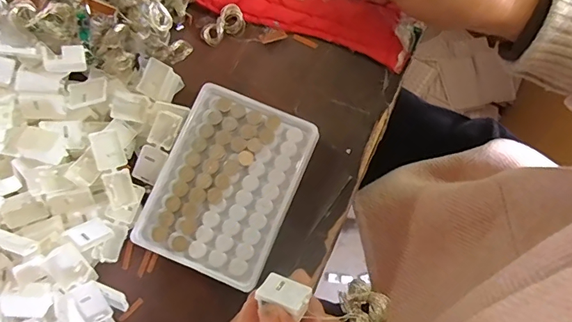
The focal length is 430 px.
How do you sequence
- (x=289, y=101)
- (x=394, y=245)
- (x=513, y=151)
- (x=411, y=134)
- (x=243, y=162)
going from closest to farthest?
(x=243, y=162) → (x=289, y=101) → (x=394, y=245) → (x=513, y=151) → (x=411, y=134)

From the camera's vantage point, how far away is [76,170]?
291 millimetres

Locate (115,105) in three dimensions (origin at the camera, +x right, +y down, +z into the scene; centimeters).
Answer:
(-12.1, -3.9, 30.9)

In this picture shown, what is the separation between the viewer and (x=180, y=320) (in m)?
0.317

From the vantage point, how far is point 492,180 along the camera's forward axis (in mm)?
386

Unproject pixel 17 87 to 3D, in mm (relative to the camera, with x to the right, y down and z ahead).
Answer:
(-172, -47, 279)

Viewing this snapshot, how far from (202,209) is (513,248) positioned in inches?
10.14

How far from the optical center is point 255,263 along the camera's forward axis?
1.012 ft

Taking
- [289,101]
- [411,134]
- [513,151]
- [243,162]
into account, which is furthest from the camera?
[411,134]

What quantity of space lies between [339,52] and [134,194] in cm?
19.7

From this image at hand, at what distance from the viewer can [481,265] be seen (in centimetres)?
36.7

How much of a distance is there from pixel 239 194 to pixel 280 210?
0.104ft

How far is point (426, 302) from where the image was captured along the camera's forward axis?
1.213 ft

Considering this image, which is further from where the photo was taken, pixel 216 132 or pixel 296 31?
pixel 296 31

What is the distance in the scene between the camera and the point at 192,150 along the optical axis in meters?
0.319

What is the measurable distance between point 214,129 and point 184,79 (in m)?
0.062

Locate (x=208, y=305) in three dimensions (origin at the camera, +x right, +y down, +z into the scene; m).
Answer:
(-0.057, 0.107, 0.321)

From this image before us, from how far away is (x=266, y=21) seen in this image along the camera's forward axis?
361mm

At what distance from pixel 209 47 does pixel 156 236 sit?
159 millimetres

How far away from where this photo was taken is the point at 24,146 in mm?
264

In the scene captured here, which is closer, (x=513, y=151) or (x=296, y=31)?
(x=296, y=31)

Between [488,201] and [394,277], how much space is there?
0.106 m

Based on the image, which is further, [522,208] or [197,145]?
[522,208]
